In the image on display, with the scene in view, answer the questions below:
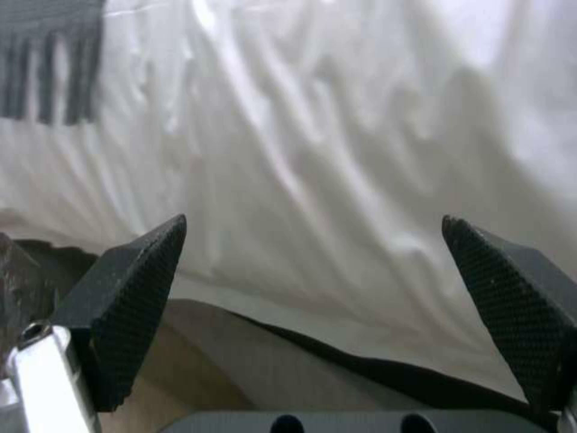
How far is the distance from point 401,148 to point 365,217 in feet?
0.148

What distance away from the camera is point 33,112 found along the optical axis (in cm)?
34.1

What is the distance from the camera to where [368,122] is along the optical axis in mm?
202

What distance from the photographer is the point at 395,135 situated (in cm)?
19.7

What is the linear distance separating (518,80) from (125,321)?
207mm

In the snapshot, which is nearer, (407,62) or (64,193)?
(407,62)

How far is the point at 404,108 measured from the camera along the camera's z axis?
19.2 cm

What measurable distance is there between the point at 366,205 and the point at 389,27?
9.0 centimetres

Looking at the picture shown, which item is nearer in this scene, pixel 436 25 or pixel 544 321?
pixel 544 321

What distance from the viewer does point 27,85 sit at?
1.101ft

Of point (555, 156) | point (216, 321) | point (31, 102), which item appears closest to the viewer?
point (555, 156)

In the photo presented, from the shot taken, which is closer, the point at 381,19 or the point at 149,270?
the point at 149,270

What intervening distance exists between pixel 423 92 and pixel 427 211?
59 mm

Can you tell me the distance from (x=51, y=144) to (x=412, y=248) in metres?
0.404

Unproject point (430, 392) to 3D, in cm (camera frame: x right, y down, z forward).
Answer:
(15.7, 14.8, 32.2)

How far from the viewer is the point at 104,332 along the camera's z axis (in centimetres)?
7.4

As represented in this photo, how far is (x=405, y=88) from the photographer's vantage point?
18.9cm

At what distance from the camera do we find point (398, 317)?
0.235 metres

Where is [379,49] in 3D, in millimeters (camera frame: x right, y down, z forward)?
(59, -83, 192)

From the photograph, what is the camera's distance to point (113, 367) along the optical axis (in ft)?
0.257

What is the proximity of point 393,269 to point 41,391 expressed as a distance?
20.5cm

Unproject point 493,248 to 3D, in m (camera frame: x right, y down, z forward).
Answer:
(0.066, 0.008, 0.093)

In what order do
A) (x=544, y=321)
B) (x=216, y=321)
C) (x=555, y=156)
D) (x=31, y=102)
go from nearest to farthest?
1. (x=544, y=321)
2. (x=555, y=156)
3. (x=31, y=102)
4. (x=216, y=321)
